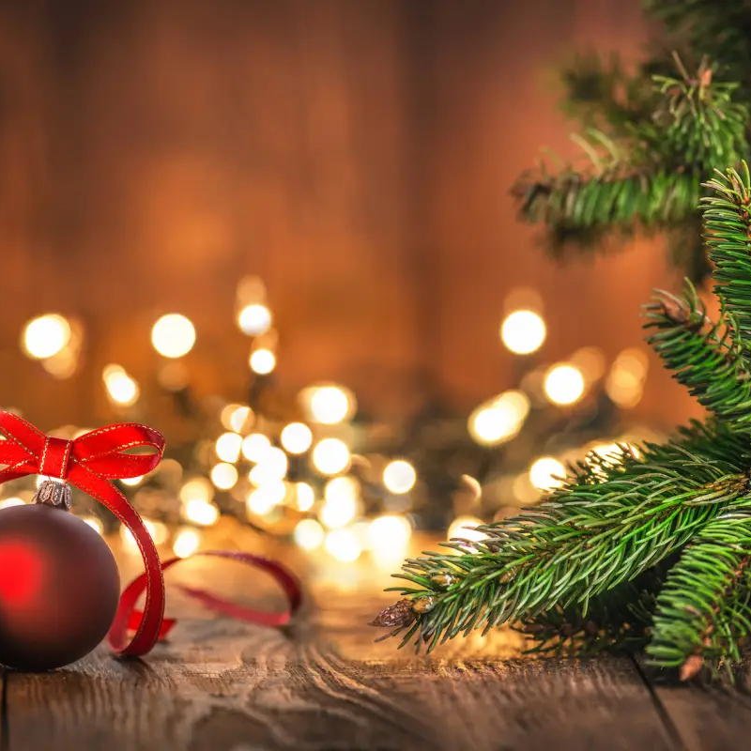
The z-distance from the camera to the red christmas ornament at (x=38, y=582) is 59.0 cm.
The camera sees the red ribbon at (x=95, y=481) at a depth of 62.4 cm.
Measured from the camera, the fir tree branch at (x=577, y=541) is 58.8 cm away.
The range from the camera to the spot at (x=640, y=198) is 67.4 cm.
The distance between the camera and the spot at (x=746, y=513) comes out to 58.1 cm.
